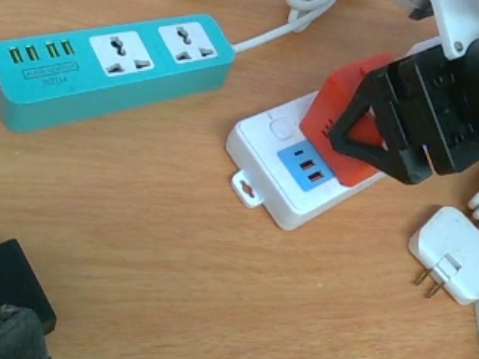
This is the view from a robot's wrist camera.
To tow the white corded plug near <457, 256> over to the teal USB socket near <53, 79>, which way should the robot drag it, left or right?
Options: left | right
left
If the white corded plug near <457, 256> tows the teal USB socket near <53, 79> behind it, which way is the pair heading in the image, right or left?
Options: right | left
right
